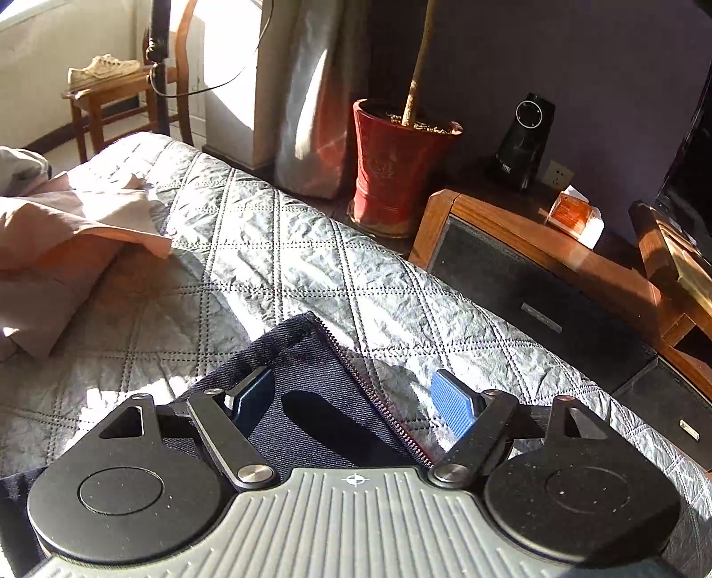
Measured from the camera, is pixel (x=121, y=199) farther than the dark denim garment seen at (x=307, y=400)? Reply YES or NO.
YES
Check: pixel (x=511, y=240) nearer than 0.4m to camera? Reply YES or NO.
NO
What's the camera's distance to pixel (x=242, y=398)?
~98mm
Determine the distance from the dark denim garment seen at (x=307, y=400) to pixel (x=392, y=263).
~134mm
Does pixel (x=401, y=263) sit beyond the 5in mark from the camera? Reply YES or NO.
YES
